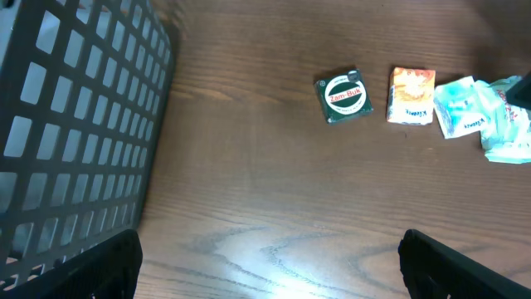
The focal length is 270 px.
(1) Could you tell me how far to the left or right the packet at (410, 109) is from the fingers?
a: 19 centimetres to the right b: 19 centimetres to the left
Solution: a
(2) The packet at (410, 109): still ahead of the fingertips after they advance 16 centimetres in the direction they face?
a: Yes b: No
Solution: a
